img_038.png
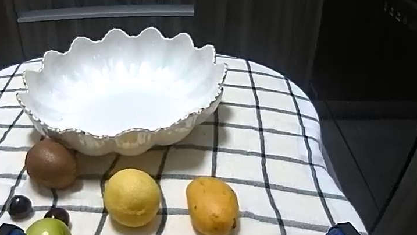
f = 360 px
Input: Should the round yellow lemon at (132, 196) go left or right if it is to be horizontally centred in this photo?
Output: right
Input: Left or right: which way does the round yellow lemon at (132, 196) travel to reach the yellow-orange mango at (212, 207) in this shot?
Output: right
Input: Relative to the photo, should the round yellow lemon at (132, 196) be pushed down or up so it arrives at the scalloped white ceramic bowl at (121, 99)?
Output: up
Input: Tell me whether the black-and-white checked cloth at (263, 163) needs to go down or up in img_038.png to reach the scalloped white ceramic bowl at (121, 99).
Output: up
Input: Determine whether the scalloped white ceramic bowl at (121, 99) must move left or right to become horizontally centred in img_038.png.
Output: right
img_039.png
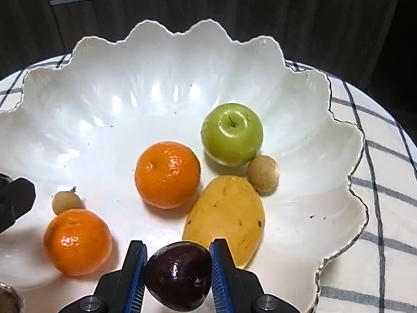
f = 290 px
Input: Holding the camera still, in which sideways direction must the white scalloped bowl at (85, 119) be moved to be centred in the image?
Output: right
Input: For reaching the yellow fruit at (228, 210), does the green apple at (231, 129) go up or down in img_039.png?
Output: down
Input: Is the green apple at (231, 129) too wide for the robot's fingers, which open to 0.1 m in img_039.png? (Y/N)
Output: N.
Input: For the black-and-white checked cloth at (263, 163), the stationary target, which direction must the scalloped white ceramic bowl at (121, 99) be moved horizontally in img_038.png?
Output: right
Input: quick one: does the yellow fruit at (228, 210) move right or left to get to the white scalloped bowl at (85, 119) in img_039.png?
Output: left
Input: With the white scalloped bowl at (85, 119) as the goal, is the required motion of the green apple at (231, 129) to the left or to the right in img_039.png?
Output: left
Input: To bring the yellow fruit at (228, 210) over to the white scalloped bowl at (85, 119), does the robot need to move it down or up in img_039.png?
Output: up
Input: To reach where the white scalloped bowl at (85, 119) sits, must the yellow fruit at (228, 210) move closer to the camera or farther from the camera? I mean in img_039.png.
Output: farther
